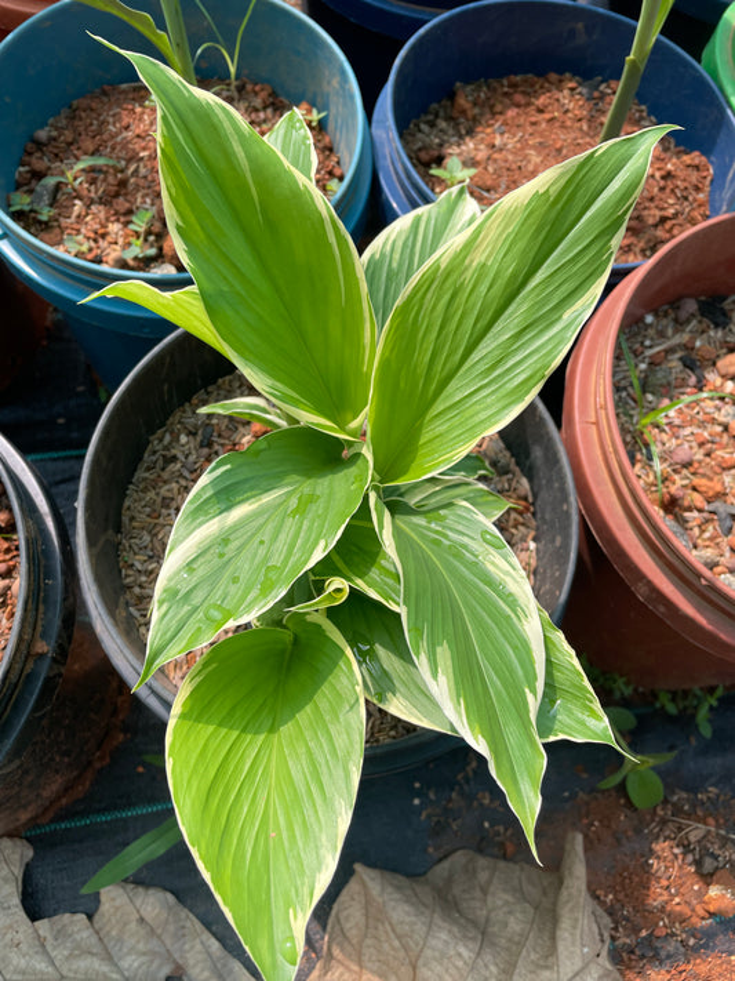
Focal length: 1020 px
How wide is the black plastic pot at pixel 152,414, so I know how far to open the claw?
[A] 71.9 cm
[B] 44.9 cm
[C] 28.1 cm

[C]

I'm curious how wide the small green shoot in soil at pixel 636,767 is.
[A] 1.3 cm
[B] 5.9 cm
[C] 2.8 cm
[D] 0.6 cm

[B]

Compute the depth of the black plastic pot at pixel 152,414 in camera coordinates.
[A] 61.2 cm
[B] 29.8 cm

[A]

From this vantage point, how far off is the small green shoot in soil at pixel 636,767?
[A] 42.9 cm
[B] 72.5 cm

[B]

